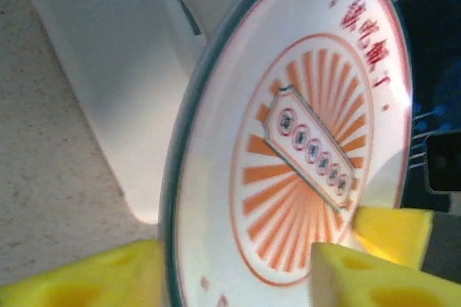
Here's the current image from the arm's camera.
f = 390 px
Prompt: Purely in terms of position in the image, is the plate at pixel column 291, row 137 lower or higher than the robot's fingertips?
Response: The plate at pixel column 291, row 137 is higher in the image.

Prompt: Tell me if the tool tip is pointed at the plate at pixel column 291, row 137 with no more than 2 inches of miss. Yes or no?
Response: yes

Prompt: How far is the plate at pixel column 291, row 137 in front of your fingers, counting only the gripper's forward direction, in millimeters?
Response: The plate at pixel column 291, row 137 is 74 millimeters ahead.

